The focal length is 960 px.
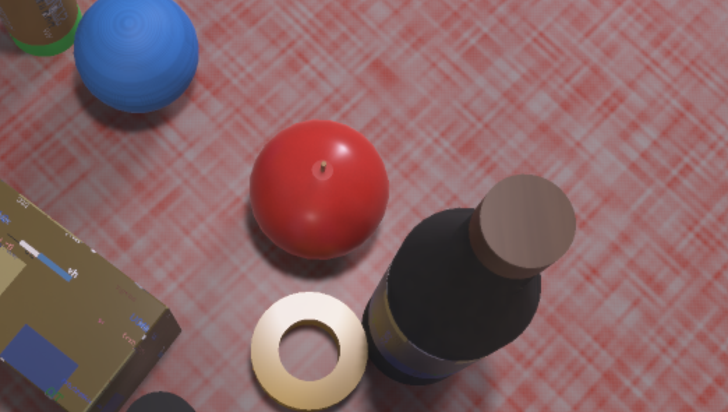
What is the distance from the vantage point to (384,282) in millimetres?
420

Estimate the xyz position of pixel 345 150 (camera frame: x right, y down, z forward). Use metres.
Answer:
(-0.009, -0.028, 0.476)

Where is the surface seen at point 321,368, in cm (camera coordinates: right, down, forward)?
(-2.3, 8.6, 51.0)

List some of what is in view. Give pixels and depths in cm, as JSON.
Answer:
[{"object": "ball", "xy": [135, 50], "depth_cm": 48.0}, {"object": "bottle", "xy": [467, 281], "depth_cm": 33.5}]

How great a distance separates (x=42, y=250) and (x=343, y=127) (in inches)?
6.28

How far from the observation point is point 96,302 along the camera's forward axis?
0.433 m

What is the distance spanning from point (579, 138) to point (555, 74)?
0.041m

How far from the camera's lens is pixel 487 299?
343 millimetres

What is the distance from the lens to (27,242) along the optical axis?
17.23 inches

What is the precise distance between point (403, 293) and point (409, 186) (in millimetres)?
171

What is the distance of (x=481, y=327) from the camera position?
36.2 cm

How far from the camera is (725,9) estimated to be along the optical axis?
59.2cm

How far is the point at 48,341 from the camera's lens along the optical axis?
1.400ft

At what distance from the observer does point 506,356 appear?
521mm

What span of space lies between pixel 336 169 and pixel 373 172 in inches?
0.81
